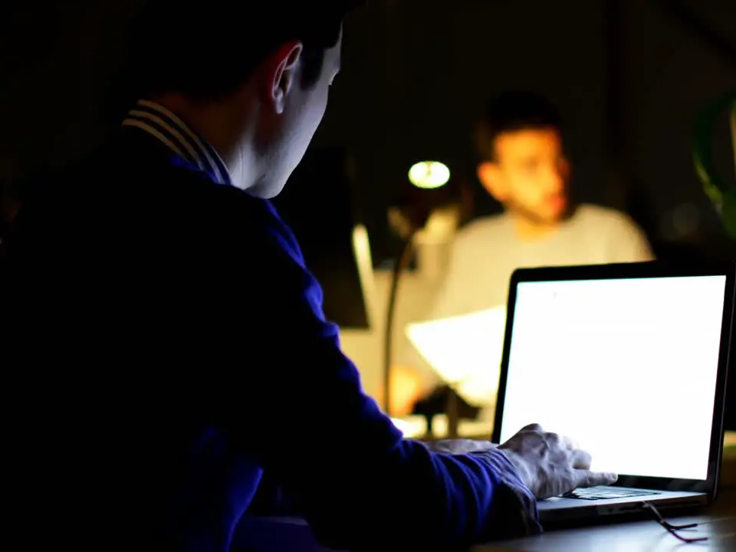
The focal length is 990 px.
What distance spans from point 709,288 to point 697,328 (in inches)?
1.9

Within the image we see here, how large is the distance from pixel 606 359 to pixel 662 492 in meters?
0.17

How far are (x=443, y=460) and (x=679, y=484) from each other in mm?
352

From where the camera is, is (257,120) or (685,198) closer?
(257,120)

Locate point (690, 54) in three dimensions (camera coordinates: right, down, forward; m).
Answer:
(1.73, -1.19, 5.28)

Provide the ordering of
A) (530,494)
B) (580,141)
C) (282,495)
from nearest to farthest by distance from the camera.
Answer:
(530,494) → (282,495) → (580,141)

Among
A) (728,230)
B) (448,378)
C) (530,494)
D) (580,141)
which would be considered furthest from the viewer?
(580,141)

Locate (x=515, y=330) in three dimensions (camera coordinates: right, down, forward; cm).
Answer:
(19, 7, 130)

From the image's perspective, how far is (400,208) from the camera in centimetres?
219

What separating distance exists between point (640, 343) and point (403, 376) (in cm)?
124

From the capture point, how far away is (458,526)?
856 mm

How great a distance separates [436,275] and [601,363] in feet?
5.62

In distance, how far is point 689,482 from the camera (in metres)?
1.09

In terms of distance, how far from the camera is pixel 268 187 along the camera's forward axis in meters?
1.11

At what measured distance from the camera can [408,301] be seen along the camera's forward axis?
277 centimetres

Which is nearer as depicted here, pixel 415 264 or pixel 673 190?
pixel 415 264

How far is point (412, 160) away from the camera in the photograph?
474 centimetres

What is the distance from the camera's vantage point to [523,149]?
8.74 ft

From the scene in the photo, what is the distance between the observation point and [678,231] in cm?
555

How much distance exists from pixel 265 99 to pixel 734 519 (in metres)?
0.65

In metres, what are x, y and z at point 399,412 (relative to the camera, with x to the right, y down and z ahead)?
(0.08, 0.32, 2.35)

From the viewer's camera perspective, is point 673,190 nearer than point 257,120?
No

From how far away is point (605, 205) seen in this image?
4.74 m
